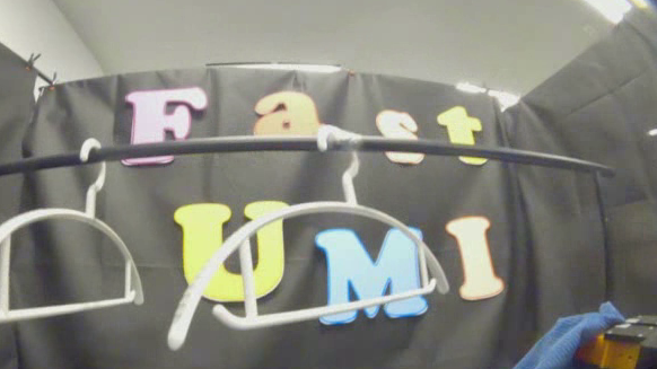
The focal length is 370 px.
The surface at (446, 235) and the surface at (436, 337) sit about forty centimetres from each other.
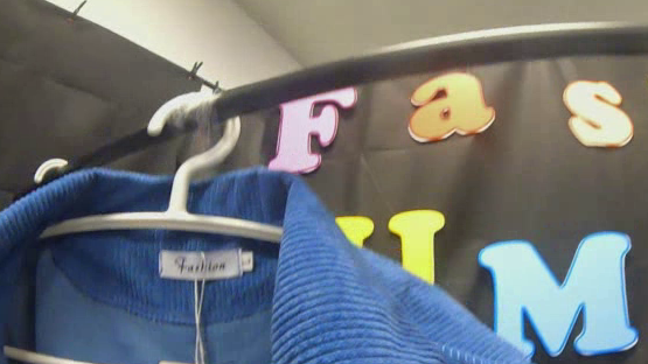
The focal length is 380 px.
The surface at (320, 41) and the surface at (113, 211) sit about two hundred sixty-six centimetres from each other.
